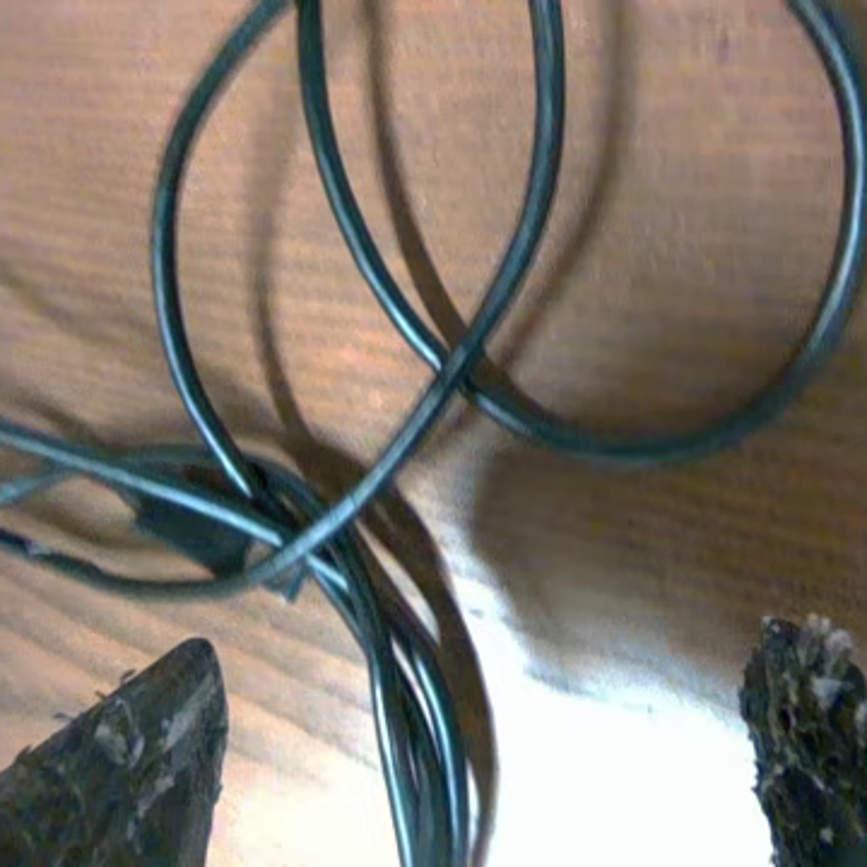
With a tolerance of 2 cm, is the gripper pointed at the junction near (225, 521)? no
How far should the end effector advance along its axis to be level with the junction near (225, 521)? around 6.2 cm
